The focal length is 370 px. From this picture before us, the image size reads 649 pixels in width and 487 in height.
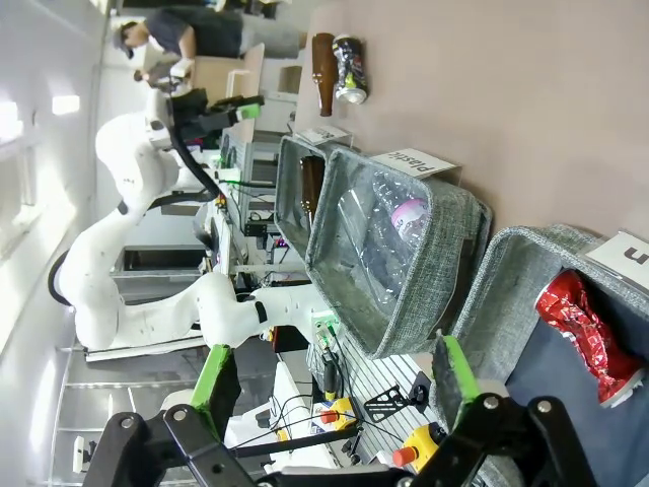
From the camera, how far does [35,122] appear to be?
7.945 feet

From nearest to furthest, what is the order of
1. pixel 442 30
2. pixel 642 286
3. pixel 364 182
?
pixel 642 286 → pixel 442 30 → pixel 364 182

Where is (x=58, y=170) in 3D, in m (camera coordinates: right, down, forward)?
(-2.836, -0.845, 3.141)

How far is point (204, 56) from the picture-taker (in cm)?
216.5

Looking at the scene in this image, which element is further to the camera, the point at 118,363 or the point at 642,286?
the point at 118,363

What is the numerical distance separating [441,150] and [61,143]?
4.162m

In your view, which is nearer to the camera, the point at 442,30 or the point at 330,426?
the point at 442,30

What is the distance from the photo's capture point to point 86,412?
9.382ft

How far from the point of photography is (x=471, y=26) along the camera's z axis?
395mm

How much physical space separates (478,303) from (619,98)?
9.47 inches

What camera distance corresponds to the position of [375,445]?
2.826 ft

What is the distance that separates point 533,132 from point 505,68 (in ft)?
0.293

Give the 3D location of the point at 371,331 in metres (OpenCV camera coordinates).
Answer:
(0.065, 0.112, 0.502)

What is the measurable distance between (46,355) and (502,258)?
3774 millimetres

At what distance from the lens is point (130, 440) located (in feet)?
0.267

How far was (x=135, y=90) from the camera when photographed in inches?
176.71

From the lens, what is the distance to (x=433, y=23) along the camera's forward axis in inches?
18.05

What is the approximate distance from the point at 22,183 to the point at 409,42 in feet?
10.488

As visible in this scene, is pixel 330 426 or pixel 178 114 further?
pixel 330 426

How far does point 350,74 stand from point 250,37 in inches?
81.79

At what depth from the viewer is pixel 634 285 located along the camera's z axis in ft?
0.607

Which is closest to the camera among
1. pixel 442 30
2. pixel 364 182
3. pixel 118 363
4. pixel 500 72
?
pixel 500 72

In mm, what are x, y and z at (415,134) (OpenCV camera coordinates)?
(135, -174, 524)
